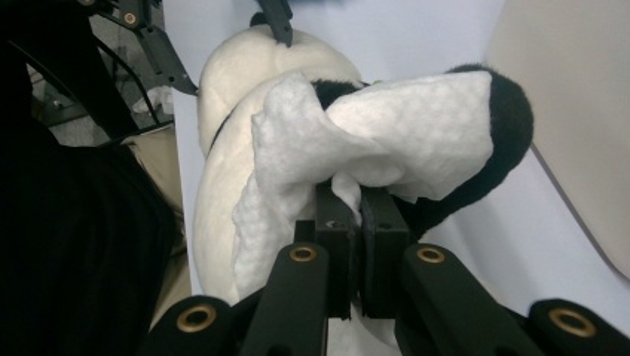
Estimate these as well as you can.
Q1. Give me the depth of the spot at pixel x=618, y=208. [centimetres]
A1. Roughly 20.0 centimetres.

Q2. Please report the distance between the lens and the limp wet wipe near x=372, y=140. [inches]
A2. It's about 3.3 inches away.

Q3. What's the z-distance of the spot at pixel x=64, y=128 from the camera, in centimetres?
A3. 126.2 centimetres or so.

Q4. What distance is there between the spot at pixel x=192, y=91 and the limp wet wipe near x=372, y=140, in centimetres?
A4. I'd say 14.7 centimetres.

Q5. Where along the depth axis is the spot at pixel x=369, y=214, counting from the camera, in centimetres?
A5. Looks like 8.2 centimetres.

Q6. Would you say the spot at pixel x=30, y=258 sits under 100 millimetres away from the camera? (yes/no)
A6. No.

